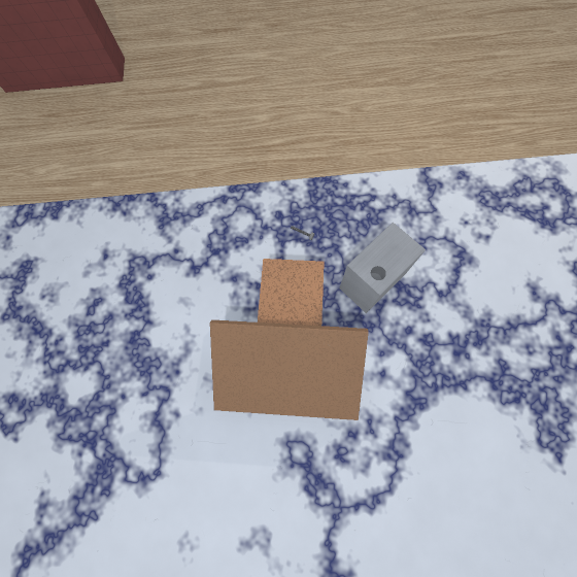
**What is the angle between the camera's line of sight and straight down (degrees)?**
17°

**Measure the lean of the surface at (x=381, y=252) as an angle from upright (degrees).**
90°

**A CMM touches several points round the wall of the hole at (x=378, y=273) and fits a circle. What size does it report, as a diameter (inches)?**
0.6 inches

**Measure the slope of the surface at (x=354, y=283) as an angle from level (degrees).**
90°

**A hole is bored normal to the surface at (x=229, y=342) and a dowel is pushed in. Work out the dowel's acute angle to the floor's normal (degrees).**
37°

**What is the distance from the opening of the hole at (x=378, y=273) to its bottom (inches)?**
0.8 inches

